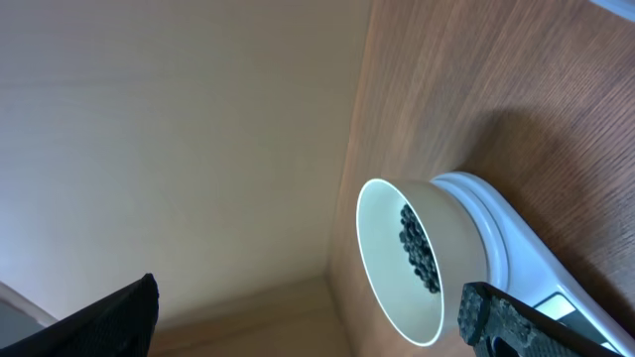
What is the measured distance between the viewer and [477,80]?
30.6cm

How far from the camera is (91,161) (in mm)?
518

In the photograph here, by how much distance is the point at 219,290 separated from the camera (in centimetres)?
96.4

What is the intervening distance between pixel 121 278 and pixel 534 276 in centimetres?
84.4

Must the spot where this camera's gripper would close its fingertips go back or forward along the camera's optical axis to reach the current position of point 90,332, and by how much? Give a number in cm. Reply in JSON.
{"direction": "back", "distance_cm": 2.8}

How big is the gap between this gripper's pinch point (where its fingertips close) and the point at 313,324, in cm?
101.3

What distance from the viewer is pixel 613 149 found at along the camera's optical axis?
209 mm

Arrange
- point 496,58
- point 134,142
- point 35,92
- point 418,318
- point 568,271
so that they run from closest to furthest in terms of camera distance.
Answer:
point 568,271, point 496,58, point 418,318, point 35,92, point 134,142

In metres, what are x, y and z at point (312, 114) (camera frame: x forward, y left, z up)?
(0.583, 0.004, 0.115)

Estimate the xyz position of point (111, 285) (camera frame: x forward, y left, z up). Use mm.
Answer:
(787, 500, -265)

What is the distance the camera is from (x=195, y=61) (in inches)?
17.65

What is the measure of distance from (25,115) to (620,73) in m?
0.634

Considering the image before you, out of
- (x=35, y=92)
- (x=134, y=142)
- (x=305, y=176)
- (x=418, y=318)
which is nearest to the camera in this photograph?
(x=418, y=318)

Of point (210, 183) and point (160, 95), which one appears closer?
point (160, 95)

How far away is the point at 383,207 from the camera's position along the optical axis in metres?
0.389

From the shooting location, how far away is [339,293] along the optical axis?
38.54 inches

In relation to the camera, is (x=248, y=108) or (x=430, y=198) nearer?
(x=430, y=198)

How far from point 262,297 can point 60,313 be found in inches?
21.30

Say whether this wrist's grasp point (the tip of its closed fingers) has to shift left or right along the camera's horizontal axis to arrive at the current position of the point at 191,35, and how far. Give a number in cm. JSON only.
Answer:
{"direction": "left", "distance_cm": 16.1}

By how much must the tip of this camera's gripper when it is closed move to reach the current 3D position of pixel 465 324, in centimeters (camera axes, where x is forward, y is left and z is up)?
(0.3, -4.6, -1.0)

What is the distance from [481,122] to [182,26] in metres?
0.374

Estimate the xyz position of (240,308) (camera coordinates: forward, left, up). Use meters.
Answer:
(1.043, 0.239, -0.426)

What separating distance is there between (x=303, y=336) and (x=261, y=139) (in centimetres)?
69.2

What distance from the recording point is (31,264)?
64.9 centimetres

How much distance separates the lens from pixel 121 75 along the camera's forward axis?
0.433 metres

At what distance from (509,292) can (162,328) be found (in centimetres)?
104.2
